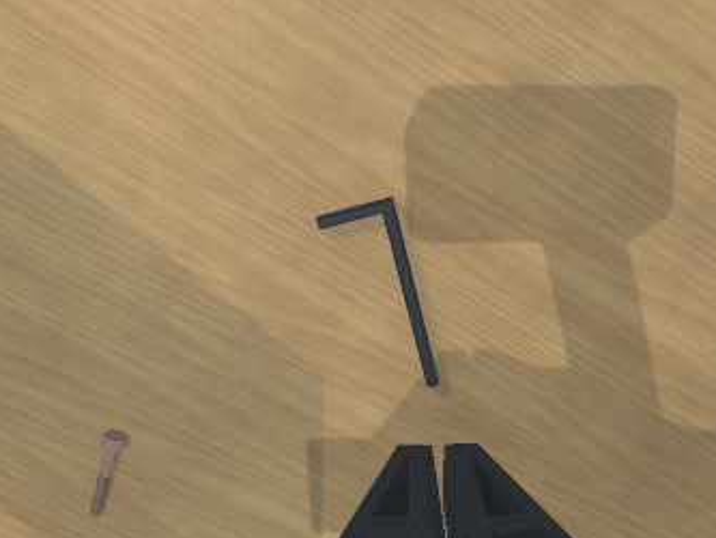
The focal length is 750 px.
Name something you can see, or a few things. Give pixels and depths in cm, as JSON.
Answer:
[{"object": "bolt", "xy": [112, 448], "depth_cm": 24.1}, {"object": "hex key", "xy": [401, 267], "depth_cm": 23.0}]

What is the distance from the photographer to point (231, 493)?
256 mm

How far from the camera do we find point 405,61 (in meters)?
0.217

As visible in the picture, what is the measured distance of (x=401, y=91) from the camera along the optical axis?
21.9cm

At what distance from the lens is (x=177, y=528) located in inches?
10.21

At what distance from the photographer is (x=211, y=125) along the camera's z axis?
221 mm

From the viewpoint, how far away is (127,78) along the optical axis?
217mm

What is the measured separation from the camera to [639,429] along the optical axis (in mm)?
252
